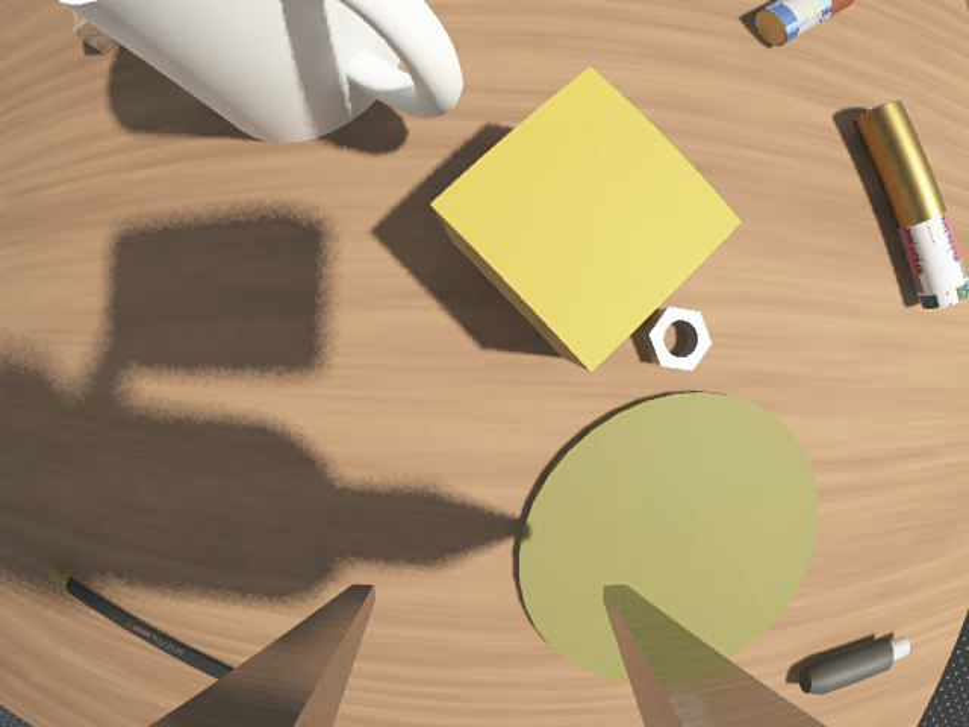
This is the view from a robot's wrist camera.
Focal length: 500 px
To be level with the battery @ 794,17, the gripper must still advance 0.025 metres.
To be level with the nut @ 694,338, the gripper must still advance 0.036 metres.
To be level with the battery @ 915,205, the gripper must still advance 0.022 metres.
To be level with the coaster @ 669,526, the gripper must still advance 0.037 metres.
To be level with the pencil @ 138,627, the gripper must still advance 0.041 metres.
To be level with the plug @ 851,665, the gripper must still advance 0.026 metres.
On the wrist cam picture, the nut @ 694,338 is away from where the fingers aim, vertically, by 0.056 metres up.
